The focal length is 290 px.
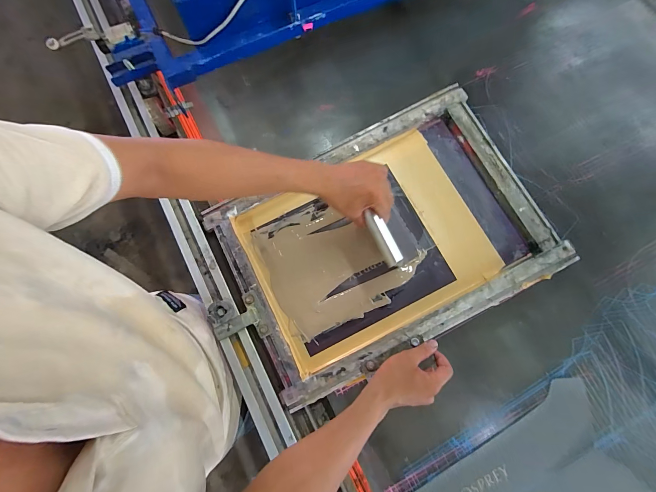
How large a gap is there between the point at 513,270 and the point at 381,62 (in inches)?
22.38

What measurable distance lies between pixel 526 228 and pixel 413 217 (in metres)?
0.196

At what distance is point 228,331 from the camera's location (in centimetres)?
49.9

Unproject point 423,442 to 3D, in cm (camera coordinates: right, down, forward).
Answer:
(16.8, 34.7, 50.6)

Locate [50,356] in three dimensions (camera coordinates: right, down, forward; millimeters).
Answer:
(-178, 71, 184)

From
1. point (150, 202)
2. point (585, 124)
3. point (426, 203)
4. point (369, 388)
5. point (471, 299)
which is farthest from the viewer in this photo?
point (150, 202)

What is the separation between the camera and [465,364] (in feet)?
1.767

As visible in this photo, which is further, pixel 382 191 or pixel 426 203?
pixel 426 203

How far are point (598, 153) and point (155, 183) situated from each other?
2.698 ft

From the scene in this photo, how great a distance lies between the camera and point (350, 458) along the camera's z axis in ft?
1.169

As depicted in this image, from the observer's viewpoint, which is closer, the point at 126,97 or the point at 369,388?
the point at 369,388

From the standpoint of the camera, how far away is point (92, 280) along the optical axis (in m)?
0.260

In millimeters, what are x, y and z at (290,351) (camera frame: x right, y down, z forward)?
(-66, 188, 511)

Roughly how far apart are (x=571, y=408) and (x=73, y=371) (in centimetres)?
70.1

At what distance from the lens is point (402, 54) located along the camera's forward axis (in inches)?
27.62

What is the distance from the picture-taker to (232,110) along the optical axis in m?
0.634

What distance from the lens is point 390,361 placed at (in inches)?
17.37

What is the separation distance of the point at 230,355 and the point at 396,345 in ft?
0.961

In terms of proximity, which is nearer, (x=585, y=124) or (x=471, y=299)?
(x=471, y=299)

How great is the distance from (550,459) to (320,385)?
412mm

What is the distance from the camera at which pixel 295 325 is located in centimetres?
53.5

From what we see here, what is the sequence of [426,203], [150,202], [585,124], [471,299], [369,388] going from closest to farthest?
1. [369,388]
2. [471,299]
3. [426,203]
4. [585,124]
5. [150,202]

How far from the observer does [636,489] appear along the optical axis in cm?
46.7
